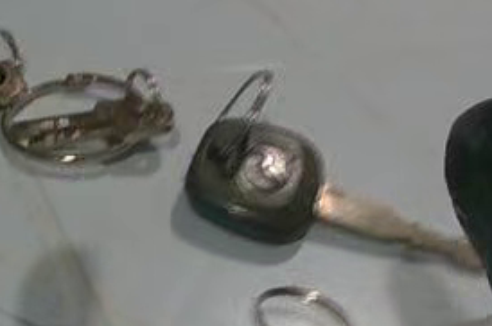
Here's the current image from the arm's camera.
How wide do my fingers need to spread to hold the dark fob seen at 255,172?
(A) 3.2 cm
(B) 6.9 cm
(C) 1.5 cm
(D) 14.9 cm
Answer: A
